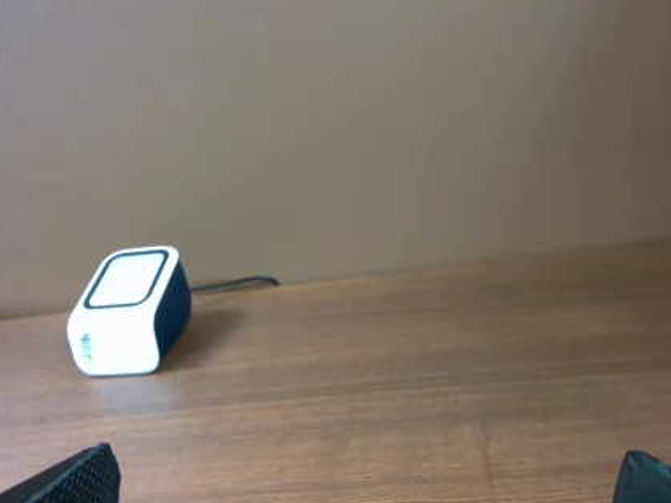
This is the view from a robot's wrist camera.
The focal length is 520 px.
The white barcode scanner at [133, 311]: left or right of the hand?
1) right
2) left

2) left

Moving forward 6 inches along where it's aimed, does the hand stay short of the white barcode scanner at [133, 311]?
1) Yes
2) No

1) Yes

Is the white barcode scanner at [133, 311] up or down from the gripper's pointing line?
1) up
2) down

2) down

